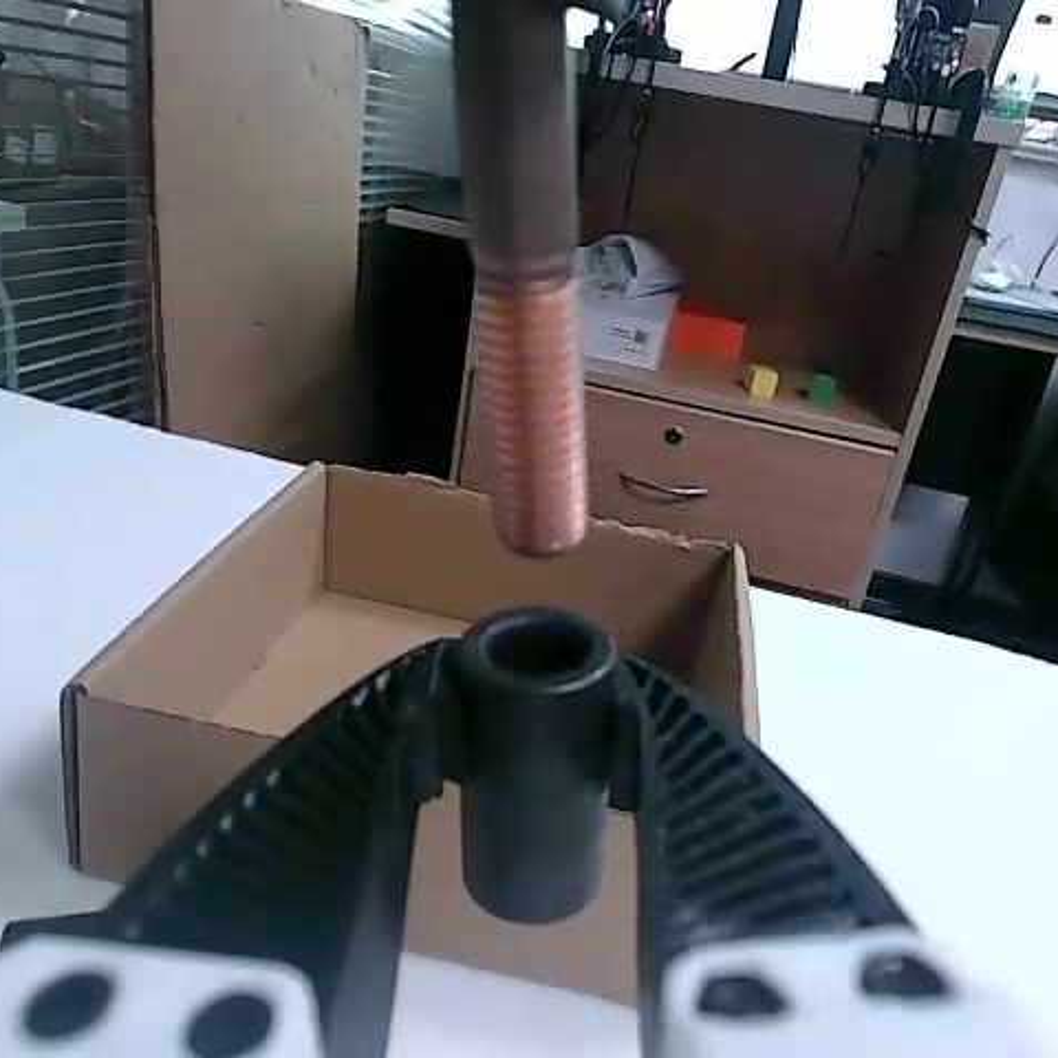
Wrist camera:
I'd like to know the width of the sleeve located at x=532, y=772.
0.02 m.

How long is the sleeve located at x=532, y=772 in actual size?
0.04 m.

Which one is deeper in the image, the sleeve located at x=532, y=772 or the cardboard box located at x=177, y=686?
The cardboard box.

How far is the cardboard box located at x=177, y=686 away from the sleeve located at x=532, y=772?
0.16 m.

